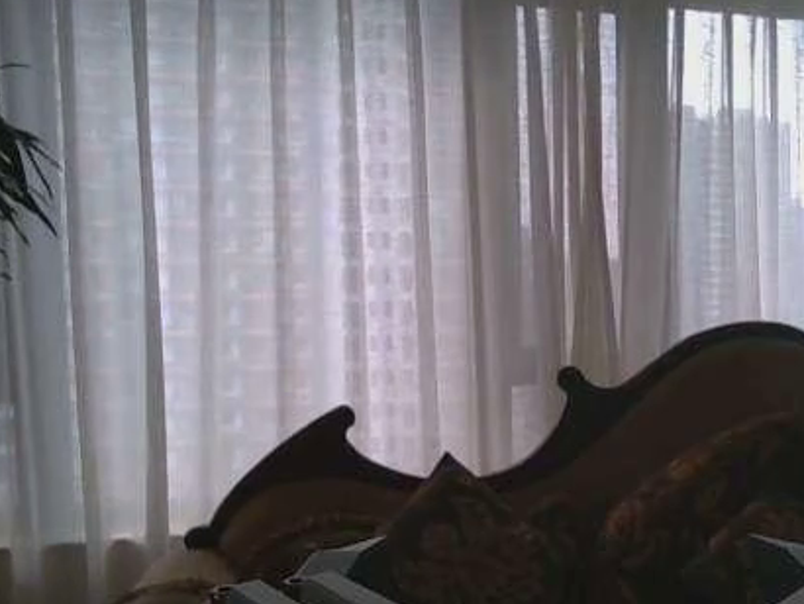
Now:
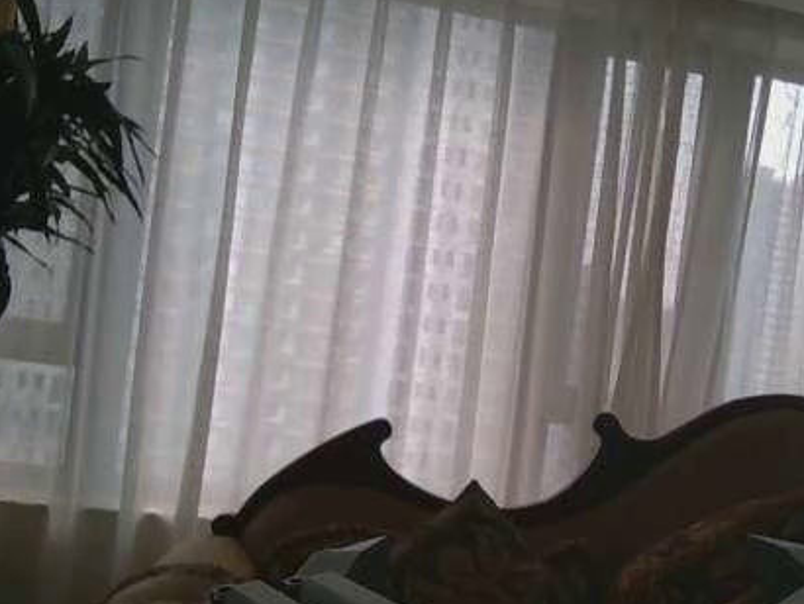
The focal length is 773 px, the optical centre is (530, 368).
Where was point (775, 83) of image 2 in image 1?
[688, 13]
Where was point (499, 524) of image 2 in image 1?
[477, 493]
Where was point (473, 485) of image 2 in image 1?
[446, 458]
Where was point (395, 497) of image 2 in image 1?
[368, 482]
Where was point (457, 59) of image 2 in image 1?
[363, 32]
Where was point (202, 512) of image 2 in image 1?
[173, 530]
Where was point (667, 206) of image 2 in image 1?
[598, 152]
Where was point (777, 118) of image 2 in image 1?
[695, 49]
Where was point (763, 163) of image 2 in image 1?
[687, 97]
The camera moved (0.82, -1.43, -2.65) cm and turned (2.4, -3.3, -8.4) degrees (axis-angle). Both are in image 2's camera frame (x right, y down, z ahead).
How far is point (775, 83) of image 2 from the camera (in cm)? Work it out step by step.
Match in image 1: (688, 13)
Lens distortion: small
Corrected for the turn = (688, 13) rotated by (-2.4, 3.3, 8.4) degrees = (780, 76)
Disparity in y = 76 − 83 = -7 px, too small to triangulate
Estimated depth ≈ 261.2 cm
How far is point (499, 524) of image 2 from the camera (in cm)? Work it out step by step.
Match in image 1: (477, 493)
Lens distortion: small
Corrected for the turn = (477, 493) rotated by (-2.4, 3.3, 8.4) degrees = (501, 520)
Disparity in y = 520 − 524 = -4 px, too small to triangulate
Estimated depth ≈ 156.1 cm
